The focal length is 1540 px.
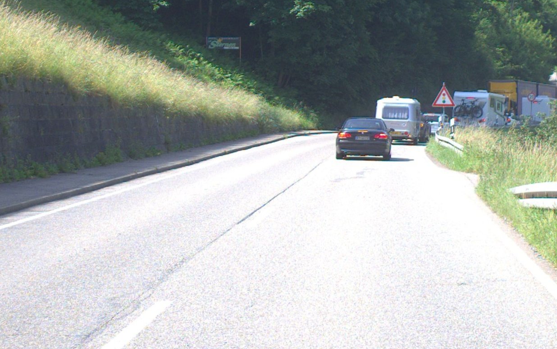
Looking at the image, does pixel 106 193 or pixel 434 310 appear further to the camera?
pixel 106 193

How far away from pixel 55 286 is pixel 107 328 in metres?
2.79

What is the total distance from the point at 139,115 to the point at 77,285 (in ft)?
98.5

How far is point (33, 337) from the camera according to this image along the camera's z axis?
10.5 metres

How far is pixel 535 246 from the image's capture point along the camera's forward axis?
17.6 metres

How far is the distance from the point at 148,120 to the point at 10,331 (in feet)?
112

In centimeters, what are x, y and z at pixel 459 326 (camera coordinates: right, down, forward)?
(131, 109, 1116)

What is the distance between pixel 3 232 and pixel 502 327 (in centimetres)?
975

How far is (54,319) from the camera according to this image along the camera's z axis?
11.5 meters

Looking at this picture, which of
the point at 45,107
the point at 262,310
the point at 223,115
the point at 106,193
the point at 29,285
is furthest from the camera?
the point at 223,115

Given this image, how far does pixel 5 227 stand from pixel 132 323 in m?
9.19

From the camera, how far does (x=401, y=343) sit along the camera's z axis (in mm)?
10565

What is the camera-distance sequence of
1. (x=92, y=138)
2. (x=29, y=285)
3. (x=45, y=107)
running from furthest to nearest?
(x=92, y=138) > (x=45, y=107) > (x=29, y=285)

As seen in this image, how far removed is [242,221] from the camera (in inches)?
848

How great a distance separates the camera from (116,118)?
39.8m

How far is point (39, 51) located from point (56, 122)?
1799 millimetres

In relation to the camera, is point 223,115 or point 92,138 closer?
point 92,138

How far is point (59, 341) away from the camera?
10.5 meters

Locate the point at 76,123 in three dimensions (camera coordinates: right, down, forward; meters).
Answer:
(-4.54, -1.15, 34.76)

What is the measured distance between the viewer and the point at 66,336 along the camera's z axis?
10.6 meters

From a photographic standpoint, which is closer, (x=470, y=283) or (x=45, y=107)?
(x=470, y=283)

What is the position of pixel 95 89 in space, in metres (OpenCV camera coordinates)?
(-4.39, -2.02, 37.00)

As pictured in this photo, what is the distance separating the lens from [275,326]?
1118cm
